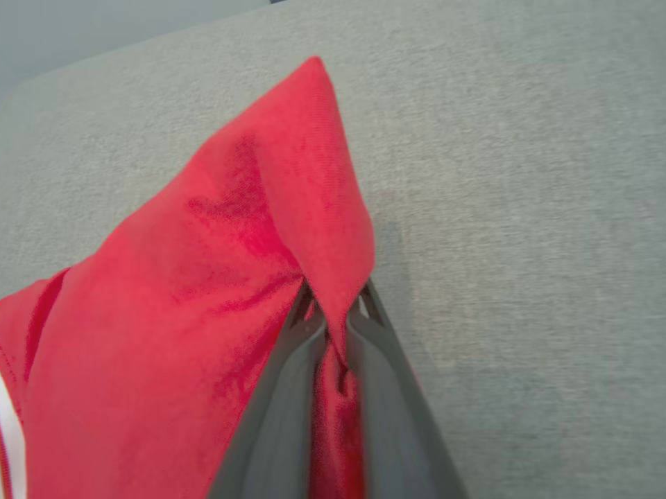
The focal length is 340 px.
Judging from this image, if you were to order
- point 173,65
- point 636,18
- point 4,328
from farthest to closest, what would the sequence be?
point 173,65 > point 636,18 > point 4,328

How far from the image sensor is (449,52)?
7.77 inches

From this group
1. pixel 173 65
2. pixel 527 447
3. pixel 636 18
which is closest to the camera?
pixel 527 447

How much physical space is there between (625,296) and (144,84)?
12.69 inches

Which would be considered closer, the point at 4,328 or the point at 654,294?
the point at 654,294

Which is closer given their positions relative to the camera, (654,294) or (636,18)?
(654,294)

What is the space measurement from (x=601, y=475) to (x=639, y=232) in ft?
0.319

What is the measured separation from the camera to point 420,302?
152 mm

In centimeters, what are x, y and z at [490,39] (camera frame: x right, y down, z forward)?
(9.0, -12.1, 19.5)

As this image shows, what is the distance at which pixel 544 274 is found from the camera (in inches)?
5.75

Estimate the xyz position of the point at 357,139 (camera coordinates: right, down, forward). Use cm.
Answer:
(1.3, -6.0, 18.8)

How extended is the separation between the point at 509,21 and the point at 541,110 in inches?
2.70

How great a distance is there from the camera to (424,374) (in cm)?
14.3

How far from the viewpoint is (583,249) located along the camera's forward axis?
0.480 feet

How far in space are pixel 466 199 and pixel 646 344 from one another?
0.294 ft

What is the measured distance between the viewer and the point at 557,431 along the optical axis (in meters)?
0.128

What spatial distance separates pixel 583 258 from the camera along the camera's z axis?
14.5cm

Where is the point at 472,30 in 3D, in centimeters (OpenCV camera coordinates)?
(8.2, -13.0, 20.1)

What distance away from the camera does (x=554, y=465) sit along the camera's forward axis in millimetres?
125

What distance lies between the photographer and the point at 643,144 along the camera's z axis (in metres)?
0.156

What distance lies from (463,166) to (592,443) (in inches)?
4.93

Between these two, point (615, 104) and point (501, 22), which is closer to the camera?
point (615, 104)

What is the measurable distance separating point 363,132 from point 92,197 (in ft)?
0.595
